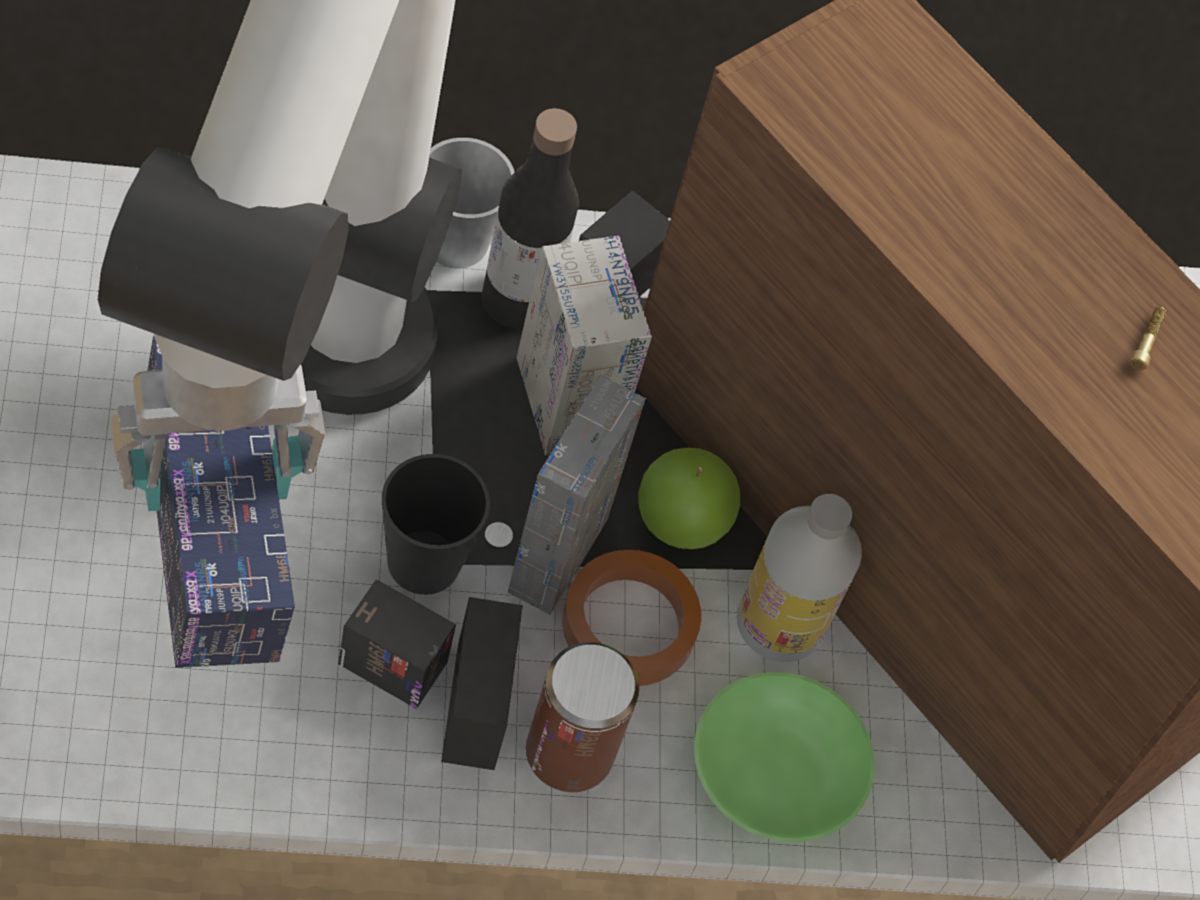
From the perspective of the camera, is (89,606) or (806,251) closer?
(806,251)

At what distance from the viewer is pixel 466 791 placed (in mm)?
1908

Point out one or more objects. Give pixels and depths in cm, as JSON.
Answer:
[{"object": "box", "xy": [396, 643], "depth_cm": 188.7}]

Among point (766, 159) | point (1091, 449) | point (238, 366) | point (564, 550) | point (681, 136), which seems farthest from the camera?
point (681, 136)

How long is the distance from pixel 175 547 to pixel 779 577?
455mm

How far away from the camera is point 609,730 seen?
1.828 m

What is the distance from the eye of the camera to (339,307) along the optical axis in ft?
6.465

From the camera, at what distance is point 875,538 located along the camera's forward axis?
191.8cm

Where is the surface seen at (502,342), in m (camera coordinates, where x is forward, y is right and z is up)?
(2.106, -0.078, 0.086)

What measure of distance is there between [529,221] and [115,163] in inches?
29.90

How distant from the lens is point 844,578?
1.900 m

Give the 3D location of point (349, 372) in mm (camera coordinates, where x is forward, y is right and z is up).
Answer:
(2030, -193, 60)

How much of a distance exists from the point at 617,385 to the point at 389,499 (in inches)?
7.57

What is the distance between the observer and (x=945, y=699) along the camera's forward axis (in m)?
1.955

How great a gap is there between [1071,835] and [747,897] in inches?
31.85

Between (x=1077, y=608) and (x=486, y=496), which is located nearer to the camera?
(x=1077, y=608)

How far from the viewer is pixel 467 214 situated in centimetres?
215.7

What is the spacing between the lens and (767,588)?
192.9 centimetres
